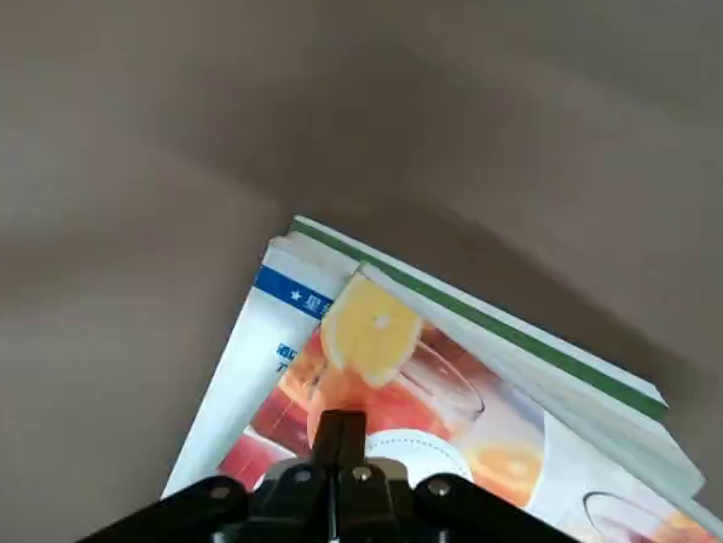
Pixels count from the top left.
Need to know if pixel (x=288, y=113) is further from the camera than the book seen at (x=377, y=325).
Yes
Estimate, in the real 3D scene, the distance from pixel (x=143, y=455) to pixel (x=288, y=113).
196mm
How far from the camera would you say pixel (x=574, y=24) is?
174mm
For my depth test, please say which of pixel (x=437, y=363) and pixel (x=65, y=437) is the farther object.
Pixel (x=65, y=437)
